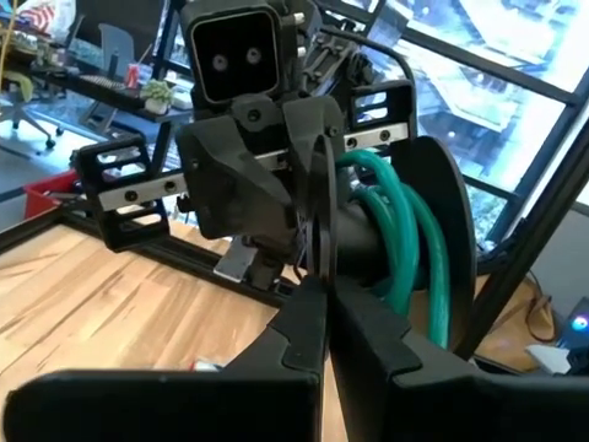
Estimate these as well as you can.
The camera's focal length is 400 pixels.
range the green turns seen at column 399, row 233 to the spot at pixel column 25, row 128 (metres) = 3.84
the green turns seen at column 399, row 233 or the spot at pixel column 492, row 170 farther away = spot at pixel column 492, row 170
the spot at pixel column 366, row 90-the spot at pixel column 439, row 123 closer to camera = spot at pixel column 366, row 90
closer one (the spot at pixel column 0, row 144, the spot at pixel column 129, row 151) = spot at pixel column 129, row 151
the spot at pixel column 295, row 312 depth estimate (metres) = 0.08
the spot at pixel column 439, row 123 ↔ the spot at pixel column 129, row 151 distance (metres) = 3.67
